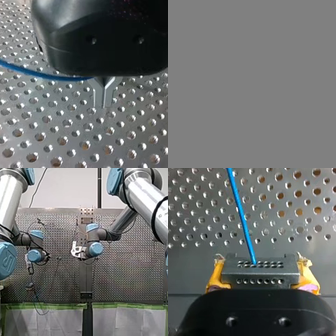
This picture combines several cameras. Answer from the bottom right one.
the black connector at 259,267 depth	12 centimeters
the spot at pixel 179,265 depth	29 centimeters
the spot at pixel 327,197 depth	23 centimeters
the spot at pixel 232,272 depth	11 centimeters
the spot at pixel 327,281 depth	24 centimeters
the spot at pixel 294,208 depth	24 centimeters
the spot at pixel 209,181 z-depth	26 centimeters
